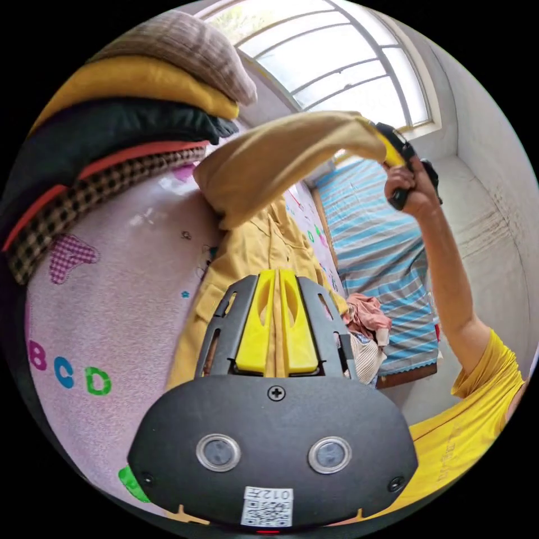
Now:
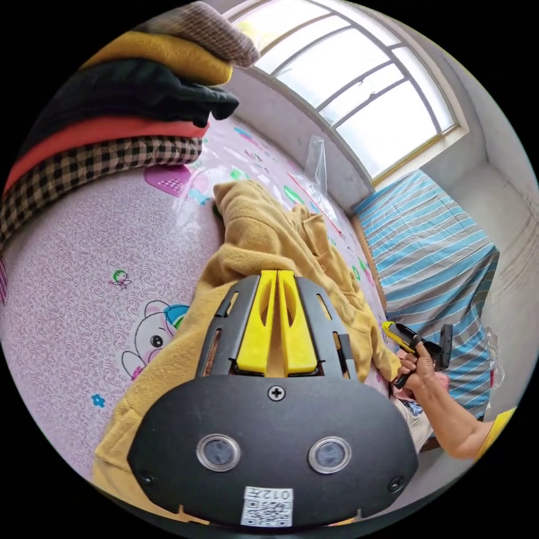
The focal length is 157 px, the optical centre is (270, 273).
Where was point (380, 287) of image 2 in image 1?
[333, 249]
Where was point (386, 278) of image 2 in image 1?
[337, 242]
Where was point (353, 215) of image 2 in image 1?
[314, 188]
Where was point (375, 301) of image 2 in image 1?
[328, 260]
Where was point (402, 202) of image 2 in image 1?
[359, 181]
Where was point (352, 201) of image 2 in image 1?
[315, 176]
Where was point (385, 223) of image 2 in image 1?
[341, 197]
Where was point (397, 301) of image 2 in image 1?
[345, 260]
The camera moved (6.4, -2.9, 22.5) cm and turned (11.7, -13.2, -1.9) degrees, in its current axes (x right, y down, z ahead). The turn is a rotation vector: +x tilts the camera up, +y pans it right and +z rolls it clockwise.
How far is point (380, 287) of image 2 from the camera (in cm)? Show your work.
In image 1: (333, 249)
Lens distortion: too large to triangulate
Depth by eye ≈ 100.5 cm
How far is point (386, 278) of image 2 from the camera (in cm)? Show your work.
In image 1: (337, 242)
Lens distortion: too large to triangulate
Depth by eye ≈ 99.2 cm
